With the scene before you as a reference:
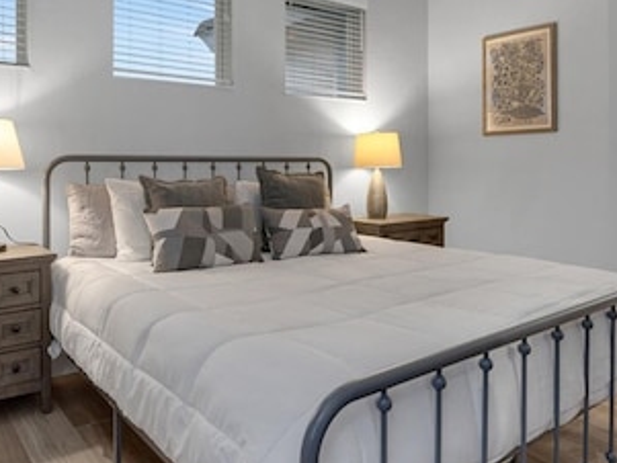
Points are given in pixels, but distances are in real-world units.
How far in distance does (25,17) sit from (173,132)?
1.05 metres

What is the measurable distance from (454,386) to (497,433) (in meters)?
0.23

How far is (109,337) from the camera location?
2.01 metres

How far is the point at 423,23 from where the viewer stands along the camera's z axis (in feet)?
15.8

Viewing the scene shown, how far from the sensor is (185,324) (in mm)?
1680

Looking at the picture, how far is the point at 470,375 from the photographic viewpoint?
1.52 m

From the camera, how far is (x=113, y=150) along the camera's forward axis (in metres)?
3.16

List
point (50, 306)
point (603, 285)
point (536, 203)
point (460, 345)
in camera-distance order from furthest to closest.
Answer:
1. point (536, 203)
2. point (50, 306)
3. point (603, 285)
4. point (460, 345)

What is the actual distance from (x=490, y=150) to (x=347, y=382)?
12.0 feet

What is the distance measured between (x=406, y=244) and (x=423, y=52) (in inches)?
92.1

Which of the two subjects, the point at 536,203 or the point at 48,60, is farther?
the point at 536,203

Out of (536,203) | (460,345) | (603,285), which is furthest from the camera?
(536,203)

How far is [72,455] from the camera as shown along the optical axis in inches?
90.9

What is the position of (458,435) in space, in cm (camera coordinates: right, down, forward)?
(37, 51, 148)

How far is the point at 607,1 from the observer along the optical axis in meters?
3.56

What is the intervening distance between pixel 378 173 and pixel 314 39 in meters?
1.15

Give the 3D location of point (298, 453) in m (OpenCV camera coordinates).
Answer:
(-0.03, 0.45, 1.19)

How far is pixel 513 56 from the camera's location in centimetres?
423

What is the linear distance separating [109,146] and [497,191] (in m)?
3.02

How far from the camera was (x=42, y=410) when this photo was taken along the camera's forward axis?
106 inches

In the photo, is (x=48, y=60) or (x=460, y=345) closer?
(x=460, y=345)

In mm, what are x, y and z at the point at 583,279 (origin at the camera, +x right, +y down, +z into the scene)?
(1080, 175, 2266)
